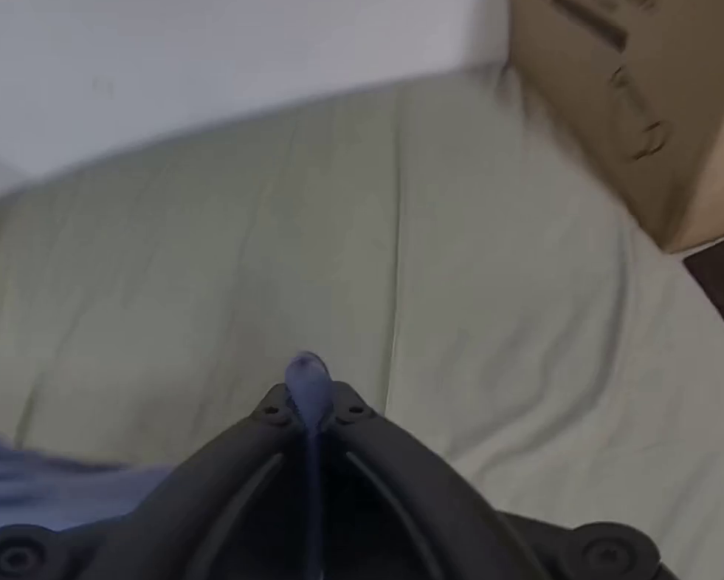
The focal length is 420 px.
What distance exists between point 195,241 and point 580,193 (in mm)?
613

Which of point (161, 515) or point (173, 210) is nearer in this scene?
point (161, 515)

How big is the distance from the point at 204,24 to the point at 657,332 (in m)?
0.929

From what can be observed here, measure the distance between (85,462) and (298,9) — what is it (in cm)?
85.6

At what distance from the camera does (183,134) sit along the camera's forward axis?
2.813 feet

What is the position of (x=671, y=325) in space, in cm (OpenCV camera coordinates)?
(38.8, 6.1, 44.2)

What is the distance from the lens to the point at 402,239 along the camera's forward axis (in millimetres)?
580

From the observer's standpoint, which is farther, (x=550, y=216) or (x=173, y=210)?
(x=173, y=210)

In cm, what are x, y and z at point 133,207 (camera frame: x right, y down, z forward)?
(-43.8, -14.7, 71.2)

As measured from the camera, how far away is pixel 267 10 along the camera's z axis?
0.684m

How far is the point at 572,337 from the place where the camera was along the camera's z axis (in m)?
0.459

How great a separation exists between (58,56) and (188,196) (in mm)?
474

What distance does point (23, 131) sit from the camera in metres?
0.763

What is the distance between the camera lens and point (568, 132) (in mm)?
663

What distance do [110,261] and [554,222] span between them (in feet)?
2.341

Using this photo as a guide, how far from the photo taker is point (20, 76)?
653 mm

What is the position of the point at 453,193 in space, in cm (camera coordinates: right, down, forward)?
(14.2, -14.4, 62.2)

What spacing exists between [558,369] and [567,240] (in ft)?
0.637

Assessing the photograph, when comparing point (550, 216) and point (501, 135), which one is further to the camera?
point (501, 135)

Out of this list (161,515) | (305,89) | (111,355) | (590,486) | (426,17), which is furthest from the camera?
(305,89)

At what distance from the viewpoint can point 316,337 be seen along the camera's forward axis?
508 millimetres

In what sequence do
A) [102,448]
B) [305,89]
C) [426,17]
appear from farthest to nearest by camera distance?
[305,89] > [426,17] > [102,448]

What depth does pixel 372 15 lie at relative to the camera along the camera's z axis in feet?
2.392
